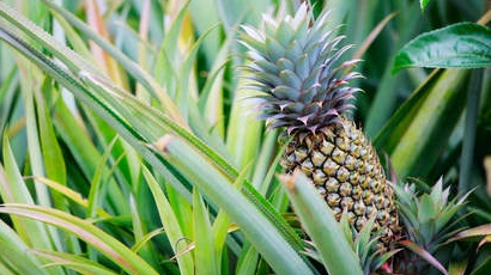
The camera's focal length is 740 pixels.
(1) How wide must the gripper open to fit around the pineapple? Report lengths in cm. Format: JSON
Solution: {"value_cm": 10.6}
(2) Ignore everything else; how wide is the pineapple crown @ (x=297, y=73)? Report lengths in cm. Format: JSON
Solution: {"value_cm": 12.9}
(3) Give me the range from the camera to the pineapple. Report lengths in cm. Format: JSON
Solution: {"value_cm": 78.8}
